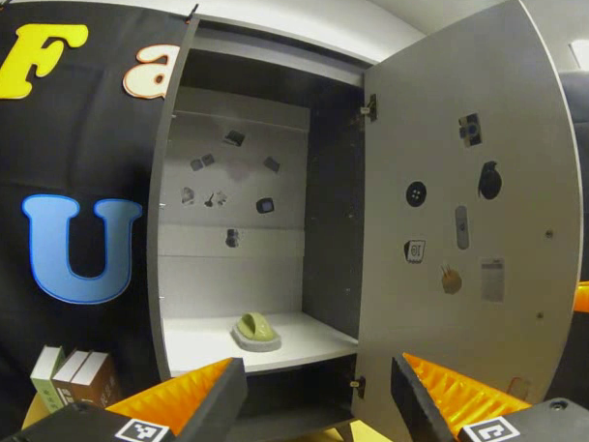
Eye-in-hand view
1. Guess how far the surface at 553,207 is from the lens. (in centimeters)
23.3 centimeters
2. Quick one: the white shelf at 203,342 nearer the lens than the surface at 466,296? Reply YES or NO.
NO
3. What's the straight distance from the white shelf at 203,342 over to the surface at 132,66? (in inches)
35.2 inches
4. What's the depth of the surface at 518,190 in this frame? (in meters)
0.273 meters
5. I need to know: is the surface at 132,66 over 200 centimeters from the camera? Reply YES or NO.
NO
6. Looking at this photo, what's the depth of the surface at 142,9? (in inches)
29.4 inches
